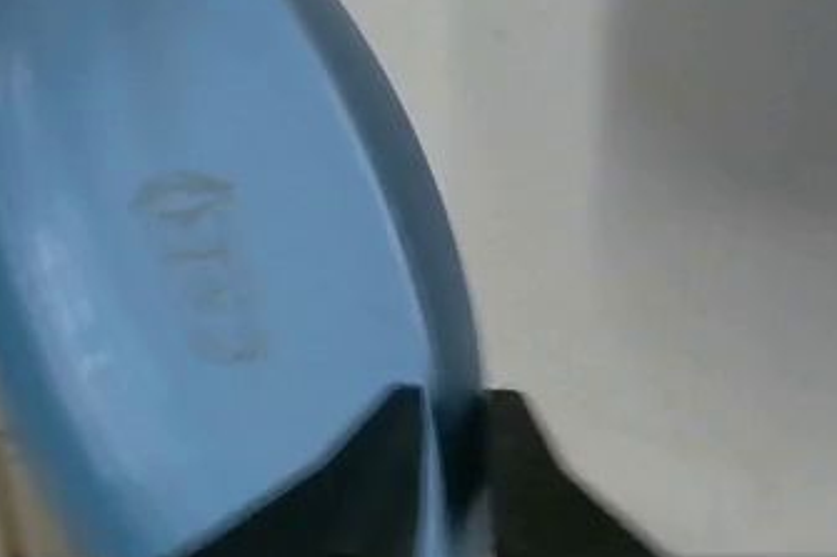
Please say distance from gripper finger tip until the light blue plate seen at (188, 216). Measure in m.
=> 0.083 m, roughly.
